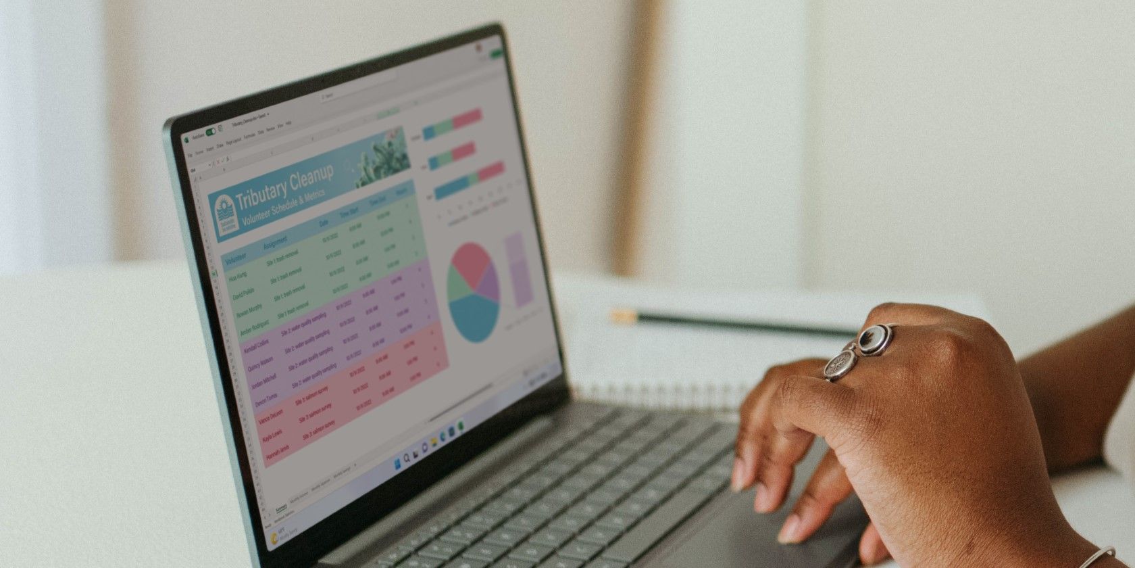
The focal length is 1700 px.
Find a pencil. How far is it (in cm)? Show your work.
Location: (724, 324)
Edge pixels: (611, 315), (856, 333)
Apparent size = √((856 − 611)² + (333 − 315)²) = 246 px
Actual size ≈ 14.7 cm
Distance from the camera = focal length × actual size ÷ apparent size = 1700 × 14.7 ÷ 246 = 101.6 cm
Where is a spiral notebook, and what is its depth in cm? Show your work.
Location: (699, 347)
Edge pixels: (567, 350), (982, 312)
Apparent size = √((982 − 567)² + (350 − 312)²) = 417 px
Actual size ≈ 24.0 cm
Distance from the camera = focal length × actual size ÷ apparent size = 1700 × 24.0 ÷ 417 = 97.8 cm
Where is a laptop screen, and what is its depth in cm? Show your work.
Location: (370, 273)
Edge pixels: (302, 532), (420, 59)
Apparent size = √((420 − 302)² + (532 − 59)²) = 487 px
Actual size ≈ 21.3 cm
Distance from the camera = focal length × actual size ÷ apparent size = 1700 × 21.3 ÷ 487 = 74.4 cm
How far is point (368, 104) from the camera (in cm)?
75.2
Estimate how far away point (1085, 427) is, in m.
0.807
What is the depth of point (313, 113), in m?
0.722
